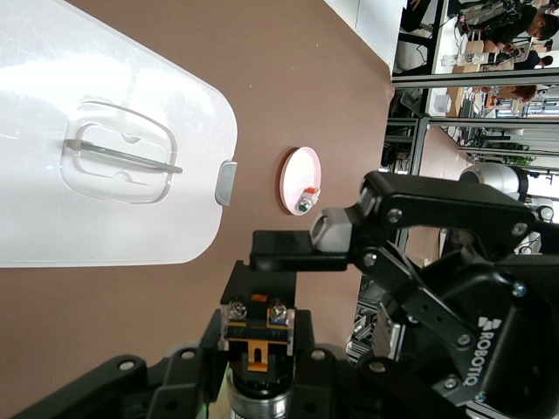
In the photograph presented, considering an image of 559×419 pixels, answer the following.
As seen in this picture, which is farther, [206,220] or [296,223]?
[296,223]

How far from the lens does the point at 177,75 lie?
1.276 feet

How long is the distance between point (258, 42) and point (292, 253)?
2.247ft

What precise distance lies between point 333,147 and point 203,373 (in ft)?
3.254

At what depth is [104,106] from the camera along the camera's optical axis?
12.91 inches

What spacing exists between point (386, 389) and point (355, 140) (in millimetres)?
1140

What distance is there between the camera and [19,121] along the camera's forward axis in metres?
0.276

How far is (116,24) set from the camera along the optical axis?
46.8 cm

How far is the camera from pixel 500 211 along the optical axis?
0.381ft

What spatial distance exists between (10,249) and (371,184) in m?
0.313

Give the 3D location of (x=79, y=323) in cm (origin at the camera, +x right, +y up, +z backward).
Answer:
(-30.2, -16.4, -49.9)

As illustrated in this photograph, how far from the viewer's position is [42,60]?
0.281 m

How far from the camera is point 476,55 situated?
1.981 m

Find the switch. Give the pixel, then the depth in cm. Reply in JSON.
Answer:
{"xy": [258, 336], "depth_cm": 12.3}

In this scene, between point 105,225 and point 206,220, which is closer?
point 105,225

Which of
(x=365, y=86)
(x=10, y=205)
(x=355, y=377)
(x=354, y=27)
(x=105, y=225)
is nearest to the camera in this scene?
(x=355, y=377)

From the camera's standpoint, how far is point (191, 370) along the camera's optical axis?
0.108 meters

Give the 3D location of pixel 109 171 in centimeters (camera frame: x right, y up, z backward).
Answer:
(-17.7, 4.3, -34.5)
